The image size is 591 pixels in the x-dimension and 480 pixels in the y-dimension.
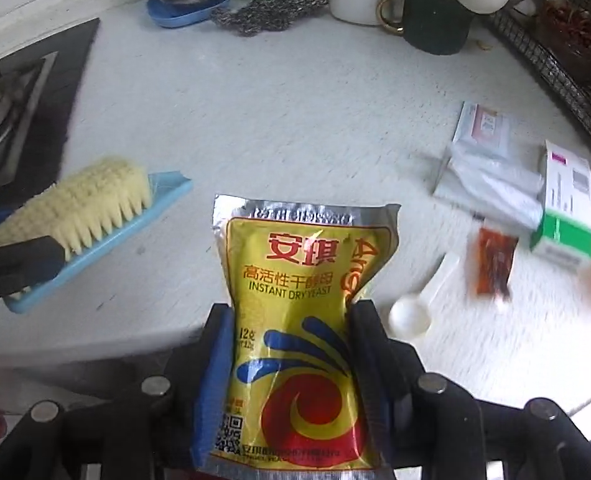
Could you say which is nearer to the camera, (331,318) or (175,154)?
(331,318)

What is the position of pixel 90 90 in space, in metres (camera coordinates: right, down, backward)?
(-0.268, -0.190, -0.414)

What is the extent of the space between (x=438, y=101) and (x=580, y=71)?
208 millimetres

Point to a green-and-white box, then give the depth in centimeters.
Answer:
(565, 204), 27.0 centimeters

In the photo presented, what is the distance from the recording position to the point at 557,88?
1.214ft

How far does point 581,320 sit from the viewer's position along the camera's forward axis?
0.247 metres

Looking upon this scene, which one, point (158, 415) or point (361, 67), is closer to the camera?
point (158, 415)

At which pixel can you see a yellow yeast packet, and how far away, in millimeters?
(300, 332), 113 millimeters

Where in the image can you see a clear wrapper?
(490, 176)

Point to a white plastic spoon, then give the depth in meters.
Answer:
(418, 304), 0.267 meters

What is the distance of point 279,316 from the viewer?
4.56 inches

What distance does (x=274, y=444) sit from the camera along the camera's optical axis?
9.6cm

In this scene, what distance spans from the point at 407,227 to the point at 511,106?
0.221 meters

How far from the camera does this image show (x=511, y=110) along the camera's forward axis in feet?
1.191

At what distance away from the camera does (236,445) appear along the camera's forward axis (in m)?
0.097

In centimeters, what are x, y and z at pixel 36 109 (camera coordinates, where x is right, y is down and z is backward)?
(-34.4, -16.7, -39.4)

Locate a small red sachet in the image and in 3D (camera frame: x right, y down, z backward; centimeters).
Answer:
(494, 263), at (16.1, 2.2, -27.7)

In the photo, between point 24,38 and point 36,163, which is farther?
point 24,38

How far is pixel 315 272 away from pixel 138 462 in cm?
8.0

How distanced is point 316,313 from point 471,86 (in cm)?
38.9

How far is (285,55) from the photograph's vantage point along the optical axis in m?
0.421

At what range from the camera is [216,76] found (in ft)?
1.332
